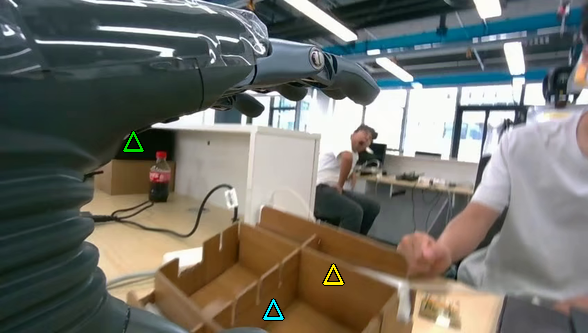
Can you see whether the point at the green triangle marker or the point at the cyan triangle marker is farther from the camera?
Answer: The point at the green triangle marker.
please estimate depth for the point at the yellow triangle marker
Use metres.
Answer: Around 0.240 m.
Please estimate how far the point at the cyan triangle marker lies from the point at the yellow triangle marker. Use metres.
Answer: Around 0.061 m.
